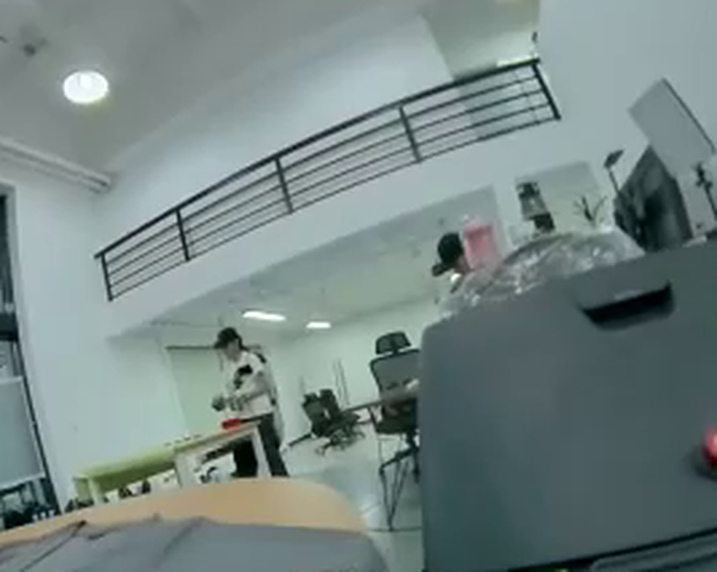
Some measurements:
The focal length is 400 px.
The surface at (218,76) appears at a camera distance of 512.3 centimetres.
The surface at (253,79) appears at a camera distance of 509.5 centimetres.
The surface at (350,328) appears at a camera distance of 807.5 centimetres.
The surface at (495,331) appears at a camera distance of 46.4 centimetres.
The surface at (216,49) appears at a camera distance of 509.8 centimetres.
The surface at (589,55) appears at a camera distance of 284.5 centimetres.
